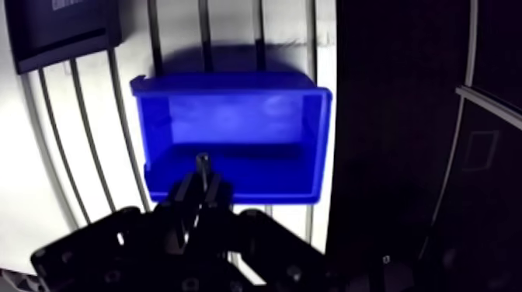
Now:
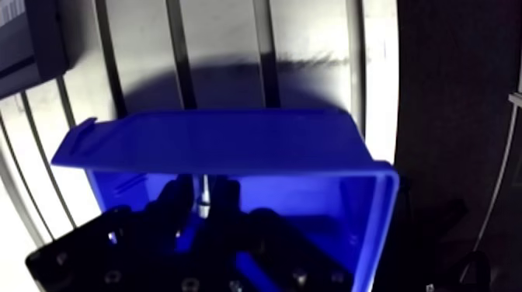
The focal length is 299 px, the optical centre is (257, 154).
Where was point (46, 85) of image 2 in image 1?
[98, 55]
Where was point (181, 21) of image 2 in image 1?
[206, 17]
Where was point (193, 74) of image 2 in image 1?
[212, 50]
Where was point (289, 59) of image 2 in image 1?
[272, 42]
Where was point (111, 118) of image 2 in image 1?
[152, 76]
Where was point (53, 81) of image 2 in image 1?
[105, 52]
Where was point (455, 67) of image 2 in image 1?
[404, 63]
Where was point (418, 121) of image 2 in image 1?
[369, 111]
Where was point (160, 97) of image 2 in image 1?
[189, 64]
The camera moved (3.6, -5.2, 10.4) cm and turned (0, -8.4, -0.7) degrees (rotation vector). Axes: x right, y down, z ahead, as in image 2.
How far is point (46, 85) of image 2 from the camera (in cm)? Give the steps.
Match in image 1: (98, 55)
Lens distortion: too large to triangulate
Depth: about 18.0 cm
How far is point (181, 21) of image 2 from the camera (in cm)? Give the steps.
Match in image 1: (206, 17)
Lens distortion: too large to triangulate
Depth: about 16.0 cm
